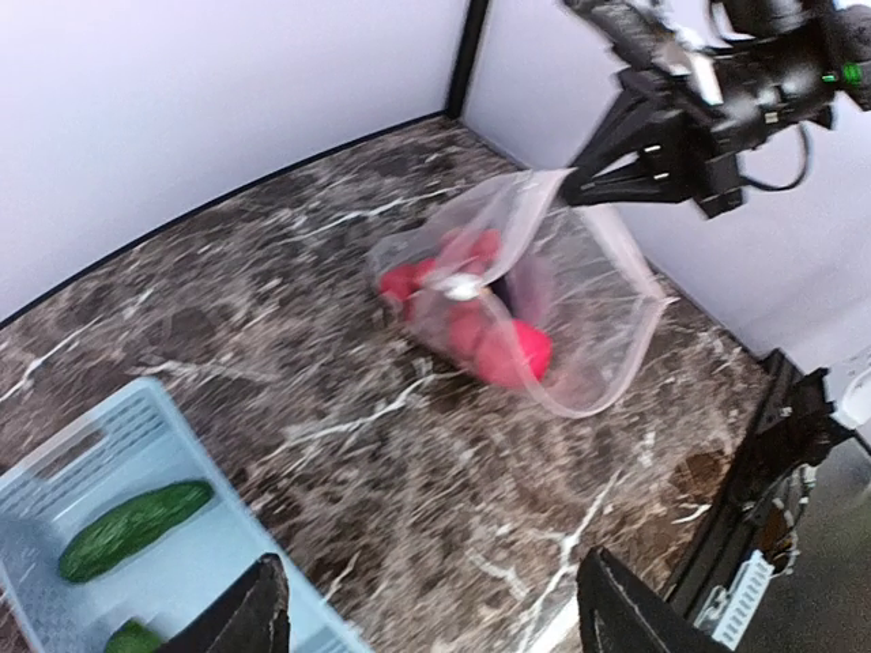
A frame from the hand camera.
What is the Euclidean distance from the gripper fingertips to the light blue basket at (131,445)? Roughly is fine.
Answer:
0.38 metres
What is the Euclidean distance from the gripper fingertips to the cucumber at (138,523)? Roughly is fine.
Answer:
0.34 metres
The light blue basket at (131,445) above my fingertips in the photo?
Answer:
yes
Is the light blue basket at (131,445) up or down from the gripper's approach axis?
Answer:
down
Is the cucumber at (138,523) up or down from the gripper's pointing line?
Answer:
down
